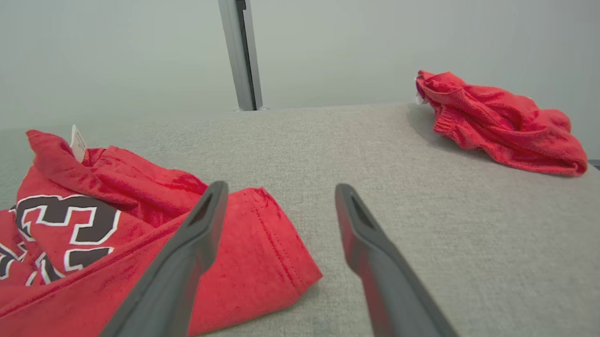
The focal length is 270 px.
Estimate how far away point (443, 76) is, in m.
0.279
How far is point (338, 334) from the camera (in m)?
0.152
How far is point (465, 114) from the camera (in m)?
0.267
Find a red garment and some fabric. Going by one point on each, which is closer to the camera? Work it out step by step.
Red garment: at (494, 121), depth ~ 25.4 cm
Fabric: at (516, 240), depth ~ 19.1 cm
Comparison: 19.1 < 25.4
Closer: fabric
